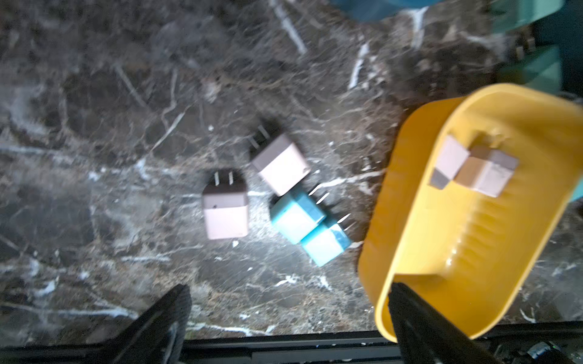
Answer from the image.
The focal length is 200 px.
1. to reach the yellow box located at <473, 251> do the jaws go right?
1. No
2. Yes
2
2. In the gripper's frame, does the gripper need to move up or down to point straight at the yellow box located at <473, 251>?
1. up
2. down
2
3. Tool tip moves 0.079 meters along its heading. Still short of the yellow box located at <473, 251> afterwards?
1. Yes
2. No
1
